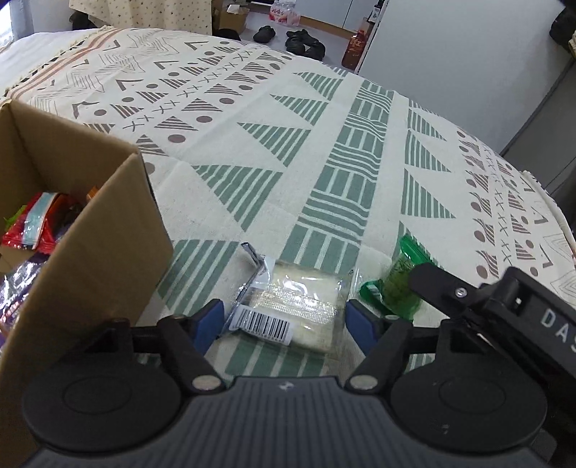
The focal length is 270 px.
Prompt: I'd like to know the distance between the point at [427, 113] and the point at [96, 55]. Answer in inches. No need to be exact. Digits only.
Response: 24

Prompt: In this picture, how far from the camera is the point at [248, 279] in inches? No need to be exact. Digits only.
Response: 7

Prompt: Give me the range from the camera to the point at [128, 284]. Answer in inches. No need to be exact. Digits only.
Response: 4

Prompt: The point at [427, 113] vs the point at [181, 177]: how much deeper into the scene is the first in inches? No need to be exact. Digits only.
Response: 6

